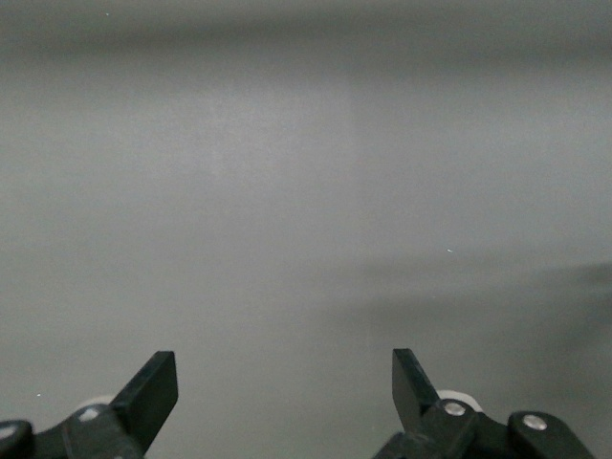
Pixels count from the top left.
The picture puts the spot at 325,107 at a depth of 56 centimetres.
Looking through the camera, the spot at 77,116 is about 57 centimetres away.
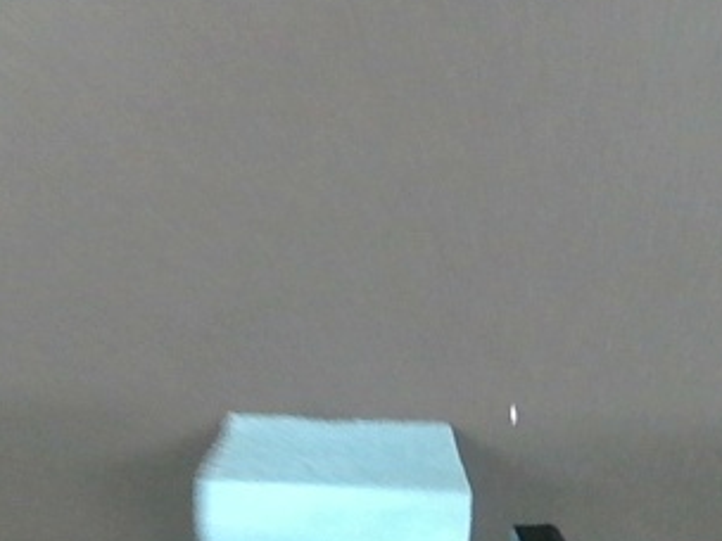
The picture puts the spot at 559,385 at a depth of 25 centimetres.
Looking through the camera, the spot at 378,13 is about 24 centimetres away.
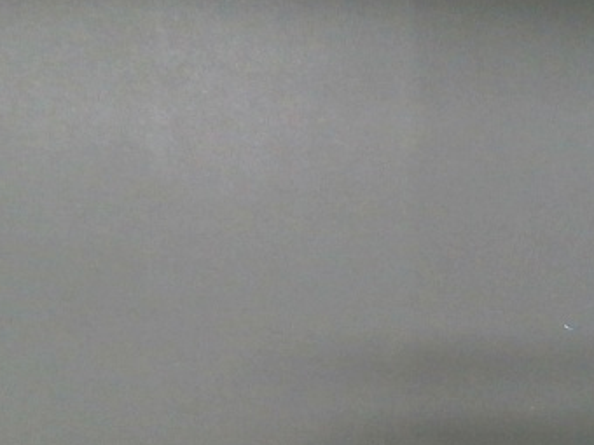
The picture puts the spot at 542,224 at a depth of 57 centimetres.
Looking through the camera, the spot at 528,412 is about 58 centimetres away.
